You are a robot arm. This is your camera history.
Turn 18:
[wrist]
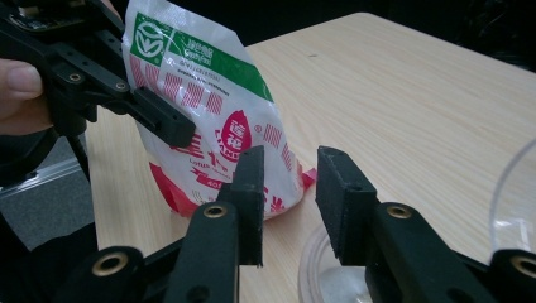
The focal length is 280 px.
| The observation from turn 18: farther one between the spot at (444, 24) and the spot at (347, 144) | spot at (444, 24) |
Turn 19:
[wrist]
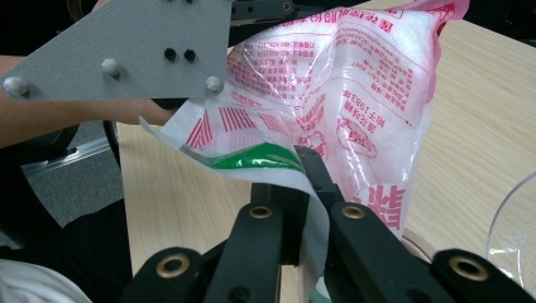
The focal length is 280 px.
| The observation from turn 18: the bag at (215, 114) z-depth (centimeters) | 16 |
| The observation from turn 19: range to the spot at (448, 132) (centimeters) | 32 |
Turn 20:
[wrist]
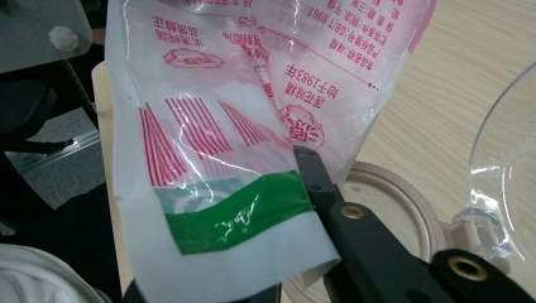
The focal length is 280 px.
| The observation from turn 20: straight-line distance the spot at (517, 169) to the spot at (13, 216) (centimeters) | 64 |
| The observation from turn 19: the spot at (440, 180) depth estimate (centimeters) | 28 |
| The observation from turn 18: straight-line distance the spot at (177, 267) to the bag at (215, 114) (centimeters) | 12 |
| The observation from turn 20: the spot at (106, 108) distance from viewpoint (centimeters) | 37 |
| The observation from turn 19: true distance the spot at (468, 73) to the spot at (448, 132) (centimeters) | 13 |
